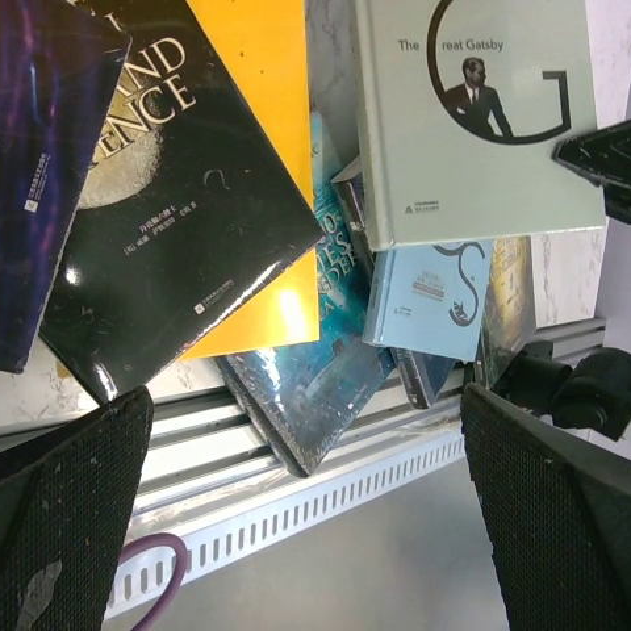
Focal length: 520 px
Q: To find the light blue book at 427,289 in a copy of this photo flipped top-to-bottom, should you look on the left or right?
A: right
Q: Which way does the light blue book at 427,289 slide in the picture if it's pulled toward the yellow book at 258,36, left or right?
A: left
